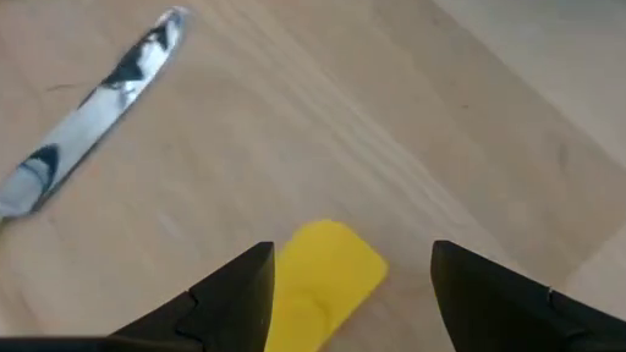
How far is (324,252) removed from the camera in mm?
129

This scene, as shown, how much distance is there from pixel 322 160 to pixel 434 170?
0.04 m

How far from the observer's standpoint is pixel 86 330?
13.4 centimetres

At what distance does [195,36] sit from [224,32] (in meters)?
0.01

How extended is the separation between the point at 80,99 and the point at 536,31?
175 millimetres

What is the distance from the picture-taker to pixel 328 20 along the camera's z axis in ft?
0.50

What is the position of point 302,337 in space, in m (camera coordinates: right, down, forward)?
(-0.003, 0.052, 0.124)

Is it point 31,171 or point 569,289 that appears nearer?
point 569,289

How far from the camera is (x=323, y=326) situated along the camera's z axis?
0.12 m

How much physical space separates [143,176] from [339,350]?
9.3 cm

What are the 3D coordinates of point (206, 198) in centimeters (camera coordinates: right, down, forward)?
(-3.8, 0.8, 14.1)

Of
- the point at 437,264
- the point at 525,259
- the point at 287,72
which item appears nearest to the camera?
the point at 437,264

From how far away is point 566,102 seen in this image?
0.442 ft

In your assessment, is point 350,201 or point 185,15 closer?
point 350,201

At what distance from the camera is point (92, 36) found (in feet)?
0.54

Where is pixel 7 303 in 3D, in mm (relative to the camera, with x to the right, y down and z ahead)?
(-110, 46, 140)

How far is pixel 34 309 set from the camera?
13.8cm

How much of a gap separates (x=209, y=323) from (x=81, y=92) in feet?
0.45

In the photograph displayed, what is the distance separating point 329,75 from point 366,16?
2.8cm

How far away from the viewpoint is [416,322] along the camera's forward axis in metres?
0.12

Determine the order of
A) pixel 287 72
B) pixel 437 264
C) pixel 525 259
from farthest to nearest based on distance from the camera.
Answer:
pixel 287 72
pixel 525 259
pixel 437 264

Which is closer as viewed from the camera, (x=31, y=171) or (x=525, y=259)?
(x=525, y=259)

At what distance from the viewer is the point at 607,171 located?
0.13 meters
